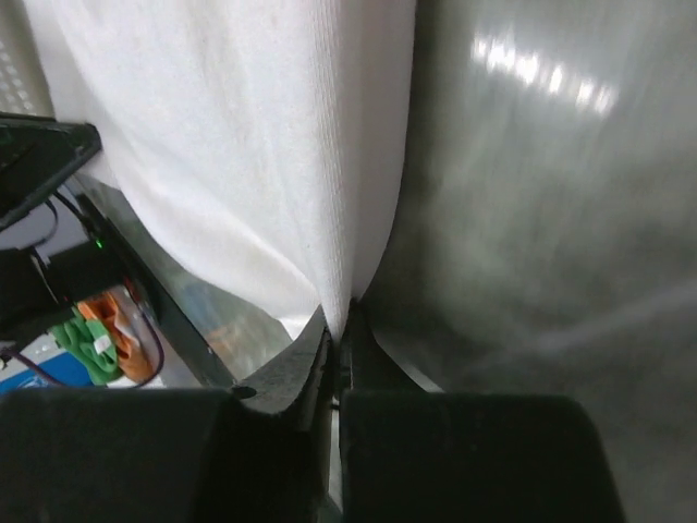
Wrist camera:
Taking depth into account, what's the distance between the spot at x=46, y=321 and the spot at x=204, y=53?
1. 43.2cm
2. 86.5cm
3. 173.5cm
1
Estimate the camera's range to the spot at x=191, y=56.
1. 46.1cm
2. 30.5cm
3. 20.2cm
4. 13.3cm
4
Please report how much more distance separates the camera from the spot at x=135, y=173 than from the spot at x=204, y=53.
1. 10.3cm
2. 6.6cm
3. 24.9cm
4. 16.0cm
1
How much extra distance from the camera does the spot at x=46, y=321 have compared with the spot at x=608, y=300?
1. 35.7cm
2. 62.7cm
1
How far away from the viewer does the spot at x=609, y=224 sit?
1. 3.5cm
2. 7.4cm
3. 15.4cm
2
Where along the depth axis is the spot at x=599, y=289, counting from the camera?
1. 3.8cm
2. 8.0cm
2
Please estimate how far the spot at x=609, y=224 lies from the spot at x=191, y=56.
1. 7.9cm
2. 3.0cm
3. 12.7cm
4. 4.9cm
3
